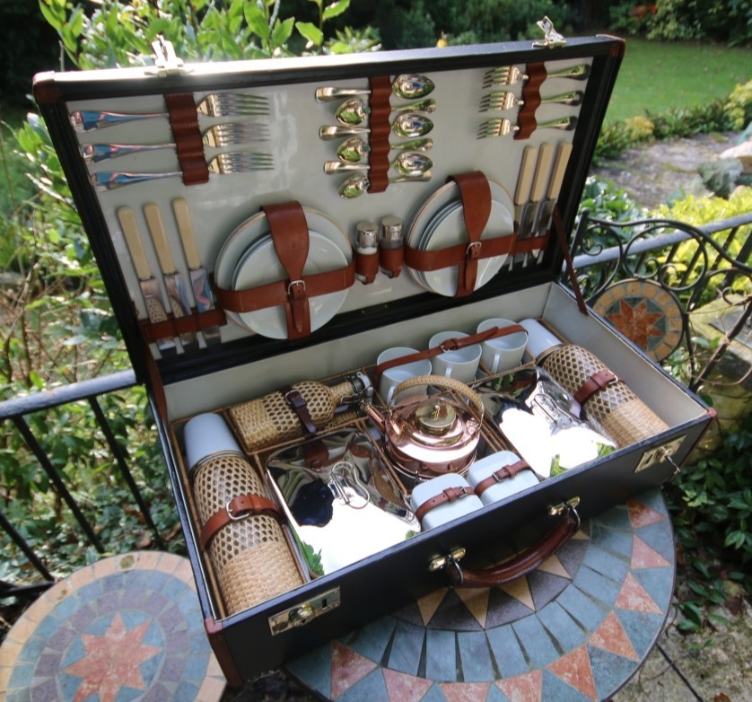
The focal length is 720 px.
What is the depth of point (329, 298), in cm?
95.6
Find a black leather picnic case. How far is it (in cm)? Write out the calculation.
Position in the image: (341, 283)
Endpoints: (292, 62), (416, 595)
Size in the image = sqrt((416 - 292)**2 + (595 - 62)**2) = 547 px
Real size ~ 67.1 cm
Distance = focal length * real size / size in the image = 720 * 67.1 / 547 = 88.3 cm
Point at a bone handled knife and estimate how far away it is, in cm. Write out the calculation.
Position in the image: (145, 277)
Endpoints: (122, 207), (170, 355)
Size in the image = sqrt((170 - 122)**2 + (355 - 207)**2) = 156 px
Real size ~ 18.2 cm
Distance = focal length * real size / size in the image = 720 * 18.2 / 156 = 84.0 cm
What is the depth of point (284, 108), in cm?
80.5
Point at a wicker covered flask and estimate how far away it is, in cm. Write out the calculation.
Position in the image: (236, 518)
Endpoints: (200, 416), (265, 599)
Size in the image = sqrt((265 - 200)**2 + (599 - 416)**2) = 194 px
Real size ~ 21.5 cm
Distance = focal length * real size / size in the image = 720 * 21.5 / 194 = 79.8 cm
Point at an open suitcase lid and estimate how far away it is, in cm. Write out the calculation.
Position in the image: (294, 150)
Endpoints: (83, 222), (595, 141)
Size in the image = sqrt((595 - 83)**2 + (222 - 141)**2) = 518 px
Real size ~ 63.4 cm
Distance = focal length * real size / size in the image = 720 * 63.4 / 518 = 88.1 cm
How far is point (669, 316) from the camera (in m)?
1.108
